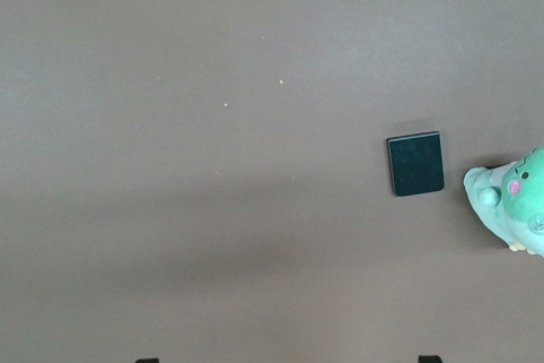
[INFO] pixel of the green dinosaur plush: [542, 199]
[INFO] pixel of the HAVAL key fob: not visible
